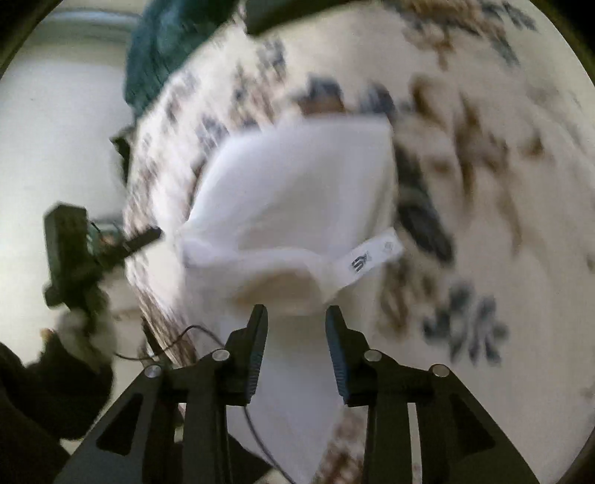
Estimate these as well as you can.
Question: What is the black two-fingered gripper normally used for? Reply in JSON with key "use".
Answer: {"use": "grasping and holding objects"}

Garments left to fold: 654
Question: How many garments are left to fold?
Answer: There are 654 garments left to fold.

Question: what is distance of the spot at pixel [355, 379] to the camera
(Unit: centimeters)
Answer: 7.0 cm

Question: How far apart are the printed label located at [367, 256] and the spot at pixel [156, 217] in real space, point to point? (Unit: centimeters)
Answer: 64.4 cm

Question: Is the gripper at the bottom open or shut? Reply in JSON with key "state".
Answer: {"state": "open"}

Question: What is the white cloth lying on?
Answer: The white cloth is lying on a floral-patterned fabric.

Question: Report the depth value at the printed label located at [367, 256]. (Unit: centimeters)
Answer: 22.3 cm

